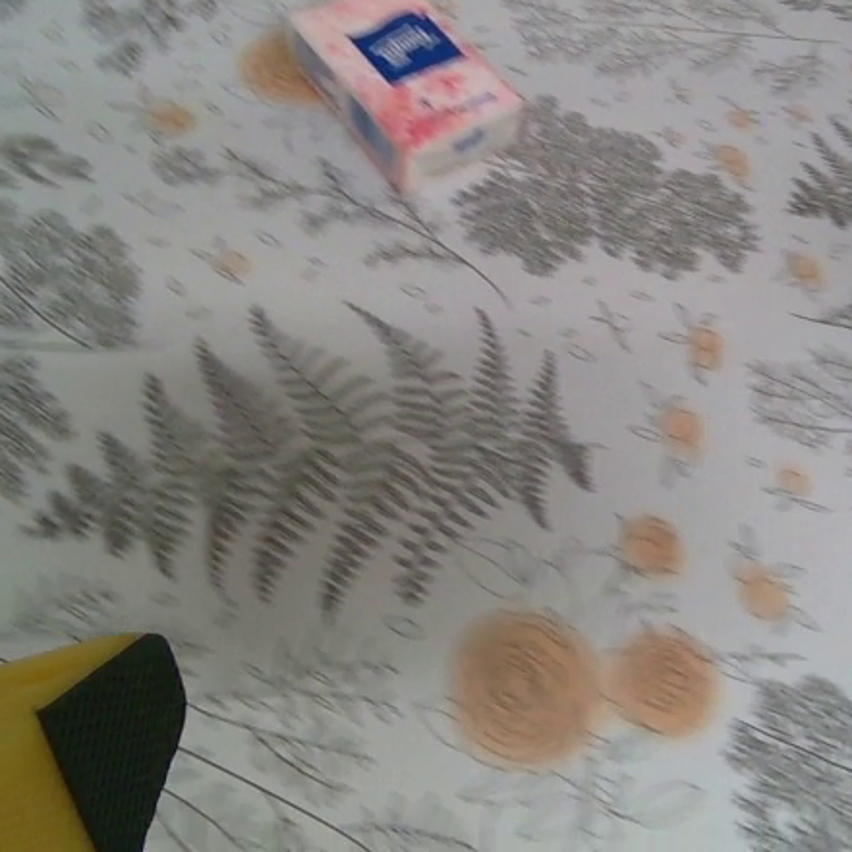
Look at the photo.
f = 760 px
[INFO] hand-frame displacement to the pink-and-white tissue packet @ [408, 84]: 44 millimetres to the left, then 54 millimetres up, then 211 millimetres forward
